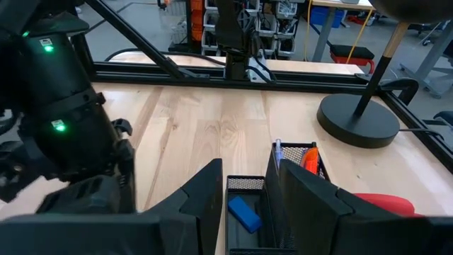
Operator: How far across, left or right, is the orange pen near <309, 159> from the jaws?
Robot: From here, 7.6 centimetres right.
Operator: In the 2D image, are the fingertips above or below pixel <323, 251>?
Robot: The fingertips appear above pixel <323, 251> in the 2D image.
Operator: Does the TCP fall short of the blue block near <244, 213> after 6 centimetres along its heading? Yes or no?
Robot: yes
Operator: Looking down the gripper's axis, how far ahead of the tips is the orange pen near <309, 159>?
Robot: The orange pen near <309, 159> is 11.9 centimetres ahead.
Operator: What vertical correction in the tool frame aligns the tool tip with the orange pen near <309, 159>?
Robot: The gripper should go 6.0 centimetres down.
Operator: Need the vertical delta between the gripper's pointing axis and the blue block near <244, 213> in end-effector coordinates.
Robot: A correction of 15.3 centimetres down.
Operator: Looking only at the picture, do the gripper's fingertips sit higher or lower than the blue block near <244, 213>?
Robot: The gripper's fingertips are higher in the picture.
